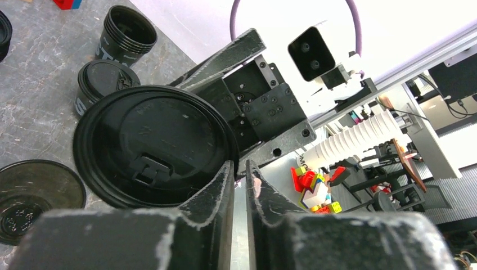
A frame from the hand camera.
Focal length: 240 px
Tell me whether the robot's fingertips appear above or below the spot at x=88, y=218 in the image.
The robot's fingertips appear above the spot at x=88, y=218 in the image.
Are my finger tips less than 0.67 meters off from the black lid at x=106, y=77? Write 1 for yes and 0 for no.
1
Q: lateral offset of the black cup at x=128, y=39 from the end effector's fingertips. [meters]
I'd say 0.191 meters left.
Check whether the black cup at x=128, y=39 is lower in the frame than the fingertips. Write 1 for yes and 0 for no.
0.
